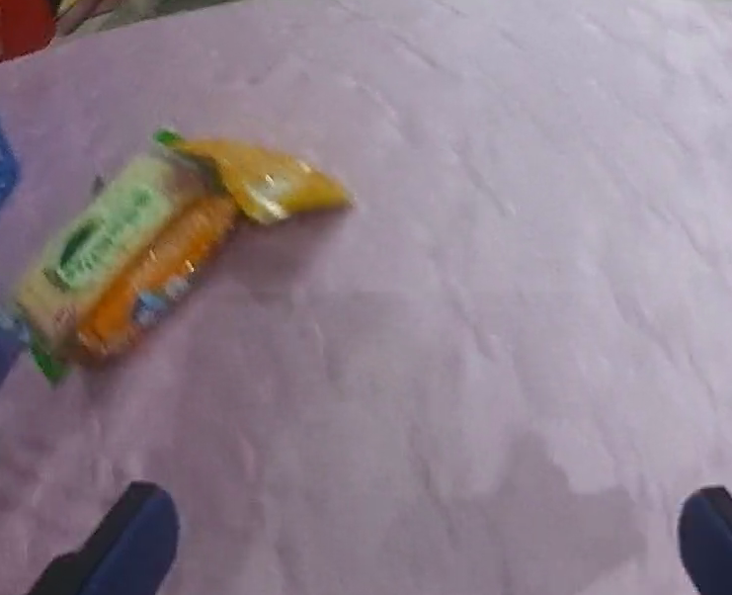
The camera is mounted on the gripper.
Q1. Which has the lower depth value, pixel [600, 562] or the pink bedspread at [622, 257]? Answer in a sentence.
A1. Pixel [600, 562] is the nearer one.

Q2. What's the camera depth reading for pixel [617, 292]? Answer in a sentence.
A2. Its depth is about 22.8 centimeters.

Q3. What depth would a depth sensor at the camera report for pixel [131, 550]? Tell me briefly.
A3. Depth: 8.8 centimeters.

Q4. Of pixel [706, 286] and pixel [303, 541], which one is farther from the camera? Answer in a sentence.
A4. Pixel [706, 286] is the more distant one.

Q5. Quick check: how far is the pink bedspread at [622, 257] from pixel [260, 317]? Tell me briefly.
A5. Around 15.5 centimeters.

